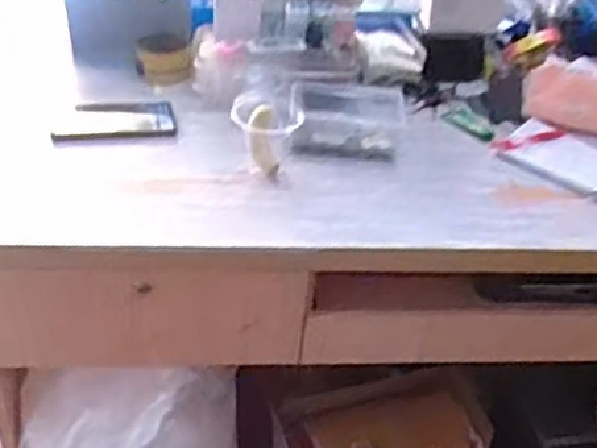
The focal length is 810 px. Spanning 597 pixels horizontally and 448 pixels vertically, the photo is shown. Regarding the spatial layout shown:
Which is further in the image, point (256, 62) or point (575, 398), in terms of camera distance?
point (575, 398)

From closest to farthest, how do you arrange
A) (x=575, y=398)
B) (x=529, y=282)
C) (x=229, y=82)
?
(x=529, y=282)
(x=229, y=82)
(x=575, y=398)

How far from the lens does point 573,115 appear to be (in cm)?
120.4

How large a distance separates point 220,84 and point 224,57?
3.9cm

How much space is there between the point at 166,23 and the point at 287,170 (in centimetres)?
38.9

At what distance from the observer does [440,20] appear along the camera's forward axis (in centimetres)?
128.5

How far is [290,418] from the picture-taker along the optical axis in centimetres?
126.2

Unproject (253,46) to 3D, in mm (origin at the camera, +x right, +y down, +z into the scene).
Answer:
(-63, -245, 1139)

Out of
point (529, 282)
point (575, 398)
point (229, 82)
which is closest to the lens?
point (529, 282)

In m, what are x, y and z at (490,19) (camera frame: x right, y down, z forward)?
(0.299, -0.318, 1.285)

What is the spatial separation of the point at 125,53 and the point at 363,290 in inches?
22.14

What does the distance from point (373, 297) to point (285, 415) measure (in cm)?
34.9

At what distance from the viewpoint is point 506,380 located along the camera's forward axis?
1.436 metres

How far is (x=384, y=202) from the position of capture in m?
1.088

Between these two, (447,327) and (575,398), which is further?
(575,398)

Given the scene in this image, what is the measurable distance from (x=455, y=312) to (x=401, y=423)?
11.64 inches

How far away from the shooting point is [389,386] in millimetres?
1278

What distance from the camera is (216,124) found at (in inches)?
43.48

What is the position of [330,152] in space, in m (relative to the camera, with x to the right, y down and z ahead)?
(0.041, -0.094, 1.074)

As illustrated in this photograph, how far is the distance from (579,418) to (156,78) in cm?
93.1

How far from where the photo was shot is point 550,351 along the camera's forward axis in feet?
3.496

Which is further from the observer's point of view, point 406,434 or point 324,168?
point 406,434

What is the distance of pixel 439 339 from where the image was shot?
105.0 centimetres
